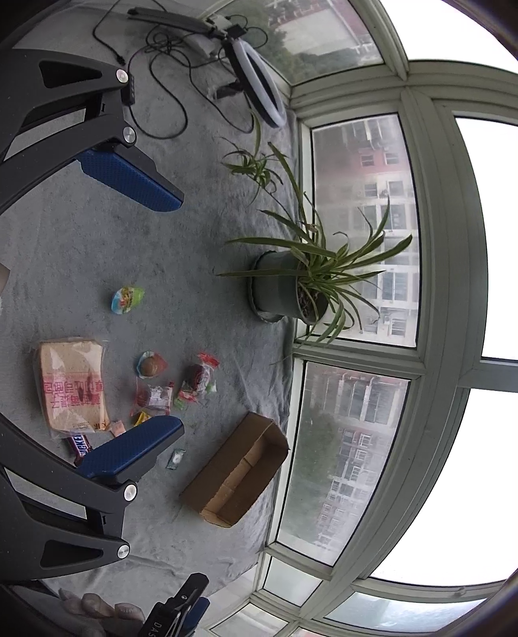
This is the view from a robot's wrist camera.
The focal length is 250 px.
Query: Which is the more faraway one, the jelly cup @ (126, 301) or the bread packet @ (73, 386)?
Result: jelly cup
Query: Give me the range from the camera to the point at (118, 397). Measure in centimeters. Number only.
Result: 28.3
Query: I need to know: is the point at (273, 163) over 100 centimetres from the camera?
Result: no
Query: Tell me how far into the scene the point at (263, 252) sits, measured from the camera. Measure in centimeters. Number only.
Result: 49.4
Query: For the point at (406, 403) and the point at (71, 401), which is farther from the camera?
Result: point at (406, 403)
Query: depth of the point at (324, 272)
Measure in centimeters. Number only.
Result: 39.1
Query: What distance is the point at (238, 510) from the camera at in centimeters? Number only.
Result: 43.4
